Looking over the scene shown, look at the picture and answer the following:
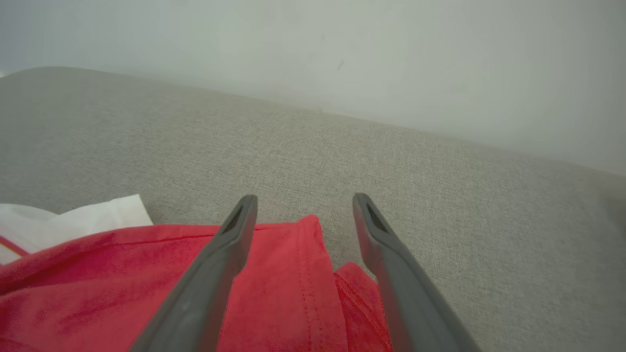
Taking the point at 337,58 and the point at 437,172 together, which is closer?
the point at 437,172

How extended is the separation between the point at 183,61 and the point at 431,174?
1.682 feet

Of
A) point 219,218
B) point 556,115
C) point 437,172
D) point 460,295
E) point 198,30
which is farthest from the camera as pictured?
point 198,30

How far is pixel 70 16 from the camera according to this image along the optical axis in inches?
18.52

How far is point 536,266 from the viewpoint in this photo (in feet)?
0.471

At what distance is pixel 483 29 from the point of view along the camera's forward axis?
0.294m

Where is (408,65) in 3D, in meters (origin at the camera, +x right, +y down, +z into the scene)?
(0.143, -0.191, 0.353)

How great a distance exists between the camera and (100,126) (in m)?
0.251

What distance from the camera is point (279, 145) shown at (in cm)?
22.3

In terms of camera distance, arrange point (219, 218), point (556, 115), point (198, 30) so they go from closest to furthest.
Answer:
point (219, 218)
point (556, 115)
point (198, 30)

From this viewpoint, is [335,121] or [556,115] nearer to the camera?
[335,121]

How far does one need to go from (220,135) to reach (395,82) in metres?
0.289

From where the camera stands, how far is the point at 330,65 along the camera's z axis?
39.0 cm

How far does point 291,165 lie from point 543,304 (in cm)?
18.9

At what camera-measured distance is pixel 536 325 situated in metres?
0.123

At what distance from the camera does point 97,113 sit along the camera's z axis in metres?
0.272

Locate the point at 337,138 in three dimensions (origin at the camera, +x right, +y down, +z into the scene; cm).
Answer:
(2.4, -5.3, 23.1)

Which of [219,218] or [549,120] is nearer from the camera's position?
[219,218]

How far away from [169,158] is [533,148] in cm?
51.7

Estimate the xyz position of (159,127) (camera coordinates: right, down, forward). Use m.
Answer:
(-0.159, -0.067, 0.244)

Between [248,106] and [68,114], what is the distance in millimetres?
220

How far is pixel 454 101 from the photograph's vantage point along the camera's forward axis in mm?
368

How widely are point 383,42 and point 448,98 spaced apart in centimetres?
13.3
